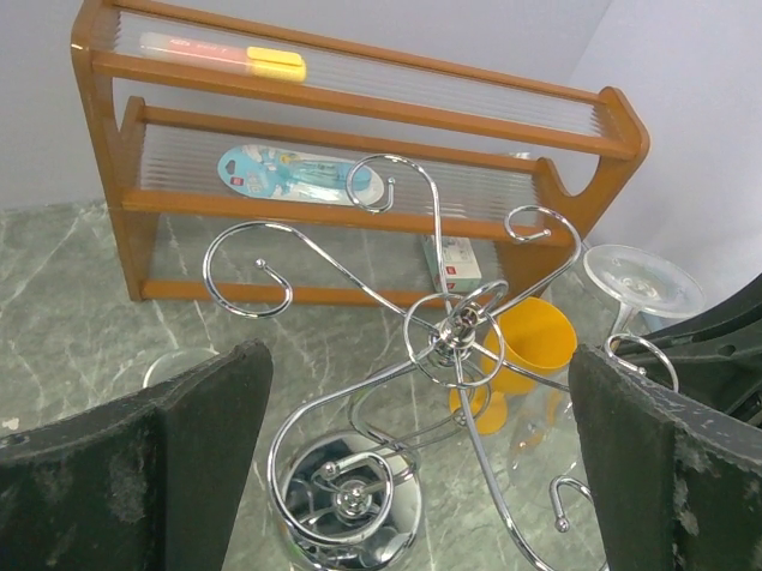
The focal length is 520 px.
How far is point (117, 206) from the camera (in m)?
0.450
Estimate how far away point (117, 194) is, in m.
0.442
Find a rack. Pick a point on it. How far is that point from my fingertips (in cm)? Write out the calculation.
Where the fingertips would meet: at (419, 352), depth ≈ 14.9 cm
Rack: at (156, 149), depth ≈ 51.2 cm
Forward = object depth − fingertip depth = 51.2 − 14.9 = 36.3 cm
Right of the fingertips ≈ -27.7 cm
Down from the fingertips ≈ -15.9 cm
Total distance = √(forward² + right² + down²) = √(36.3² + (-27.7)² + (-15.9)²) = 48.4 cm
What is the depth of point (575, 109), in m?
0.547
